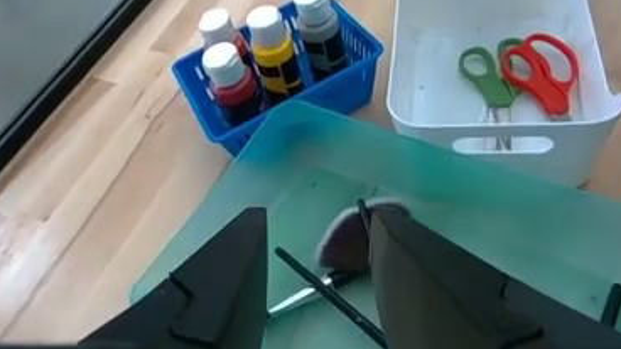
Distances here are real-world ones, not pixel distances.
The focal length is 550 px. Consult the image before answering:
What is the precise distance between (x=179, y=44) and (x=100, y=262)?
0.849 ft

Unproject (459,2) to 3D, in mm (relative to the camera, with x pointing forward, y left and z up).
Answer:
(462, -126, 146)

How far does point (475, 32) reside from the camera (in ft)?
1.54

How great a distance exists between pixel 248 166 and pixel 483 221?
6.50 inches

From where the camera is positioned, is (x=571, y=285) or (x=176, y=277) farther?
(x=571, y=285)

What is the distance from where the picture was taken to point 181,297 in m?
0.07

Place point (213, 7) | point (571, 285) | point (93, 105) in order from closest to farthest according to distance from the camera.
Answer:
1. point (571, 285)
2. point (93, 105)
3. point (213, 7)

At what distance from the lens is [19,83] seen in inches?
82.03

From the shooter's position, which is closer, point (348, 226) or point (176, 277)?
point (176, 277)

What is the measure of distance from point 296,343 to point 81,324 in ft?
0.55

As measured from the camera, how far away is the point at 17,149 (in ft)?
1.75

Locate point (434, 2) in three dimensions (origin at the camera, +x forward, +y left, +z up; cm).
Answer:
(46.0, -10.4, 14.6)

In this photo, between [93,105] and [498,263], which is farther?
[93,105]

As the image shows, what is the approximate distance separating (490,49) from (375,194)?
0.16 metres

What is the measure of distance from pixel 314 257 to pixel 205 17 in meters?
0.20

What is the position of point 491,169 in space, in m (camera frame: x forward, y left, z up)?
(0.336, -0.108, 0.004)

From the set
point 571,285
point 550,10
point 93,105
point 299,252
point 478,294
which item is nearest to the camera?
point 478,294

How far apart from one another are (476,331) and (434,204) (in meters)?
0.33

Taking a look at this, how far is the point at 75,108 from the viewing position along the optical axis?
55.3 centimetres

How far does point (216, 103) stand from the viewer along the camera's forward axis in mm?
423

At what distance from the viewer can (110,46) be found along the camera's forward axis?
60.6 centimetres

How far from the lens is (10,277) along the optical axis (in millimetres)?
443

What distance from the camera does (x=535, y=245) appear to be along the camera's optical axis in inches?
14.28
